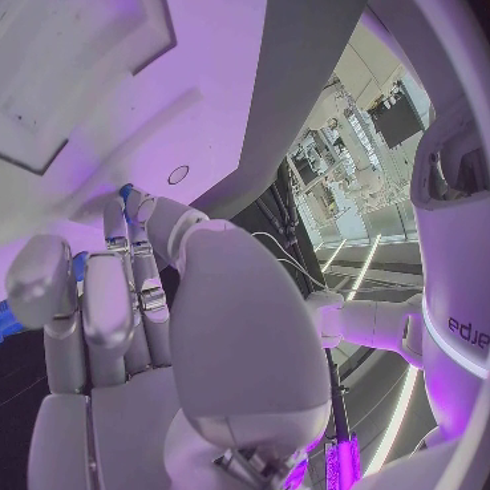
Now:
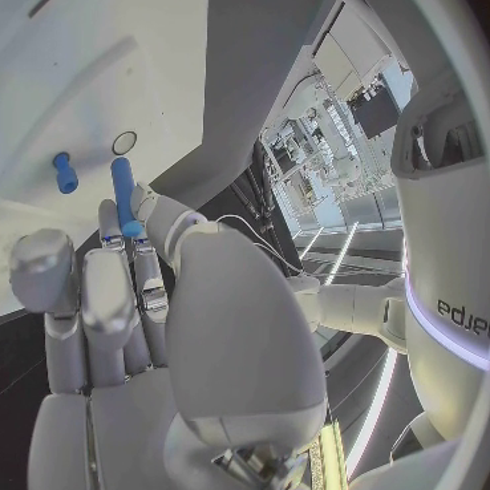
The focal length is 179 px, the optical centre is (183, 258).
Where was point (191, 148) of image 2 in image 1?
[229, 172]
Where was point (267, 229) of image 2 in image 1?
[291, 243]
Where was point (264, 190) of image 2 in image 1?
[289, 205]
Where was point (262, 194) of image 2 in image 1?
[286, 208]
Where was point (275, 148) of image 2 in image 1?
[296, 158]
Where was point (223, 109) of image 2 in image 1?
[259, 139]
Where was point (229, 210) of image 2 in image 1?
[255, 226]
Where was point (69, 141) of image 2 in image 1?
[134, 174]
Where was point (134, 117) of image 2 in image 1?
[189, 153]
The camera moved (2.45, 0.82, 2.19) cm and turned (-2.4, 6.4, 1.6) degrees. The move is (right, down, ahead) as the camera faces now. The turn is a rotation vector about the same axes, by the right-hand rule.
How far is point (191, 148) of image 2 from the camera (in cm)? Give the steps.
Match in image 1: (229, 172)
Lens distortion: too large to triangulate
Estimated depth ≈ 22.1 cm
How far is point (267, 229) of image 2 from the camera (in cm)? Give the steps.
Match in image 1: (291, 243)
Lens distortion: too large to triangulate
Estimated depth ≈ 62.6 cm
